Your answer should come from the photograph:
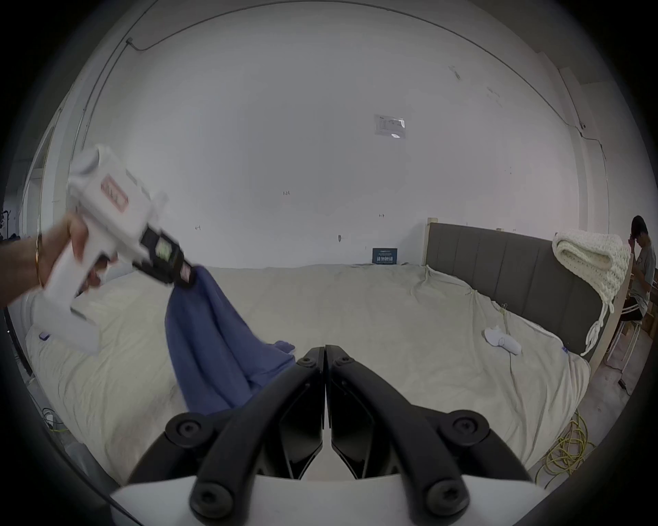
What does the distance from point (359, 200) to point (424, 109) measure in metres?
0.915

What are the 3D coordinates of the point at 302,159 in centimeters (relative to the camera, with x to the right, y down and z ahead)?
(-16.6, -64.7, 108.9)

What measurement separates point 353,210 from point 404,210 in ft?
1.142

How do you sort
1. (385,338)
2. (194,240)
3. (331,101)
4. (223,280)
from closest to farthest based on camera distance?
(385,338), (223,280), (331,101), (194,240)

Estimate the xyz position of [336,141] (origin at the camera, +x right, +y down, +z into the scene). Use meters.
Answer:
(0.043, -0.771, 1.074)

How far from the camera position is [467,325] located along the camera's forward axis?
485mm

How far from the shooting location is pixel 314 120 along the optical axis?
1.027 metres

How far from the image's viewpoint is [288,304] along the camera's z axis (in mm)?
663

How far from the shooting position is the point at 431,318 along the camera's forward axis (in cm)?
55.7

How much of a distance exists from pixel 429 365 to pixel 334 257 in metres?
0.940

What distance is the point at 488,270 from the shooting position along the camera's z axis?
2.042ft

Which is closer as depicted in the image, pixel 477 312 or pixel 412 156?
pixel 477 312

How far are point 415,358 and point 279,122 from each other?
1390mm

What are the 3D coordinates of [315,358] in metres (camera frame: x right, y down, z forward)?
(-0.007, 0.048, 0.091)

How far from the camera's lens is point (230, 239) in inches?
46.07

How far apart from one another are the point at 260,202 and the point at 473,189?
5.171ft

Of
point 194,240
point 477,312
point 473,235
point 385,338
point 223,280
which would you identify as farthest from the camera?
point 194,240

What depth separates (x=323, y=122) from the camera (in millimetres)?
1035

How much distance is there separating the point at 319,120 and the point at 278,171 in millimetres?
430

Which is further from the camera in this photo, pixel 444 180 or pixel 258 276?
pixel 444 180

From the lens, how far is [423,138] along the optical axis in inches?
42.83

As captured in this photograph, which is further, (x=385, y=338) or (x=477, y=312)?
(x=477, y=312)

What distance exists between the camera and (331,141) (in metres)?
1.073
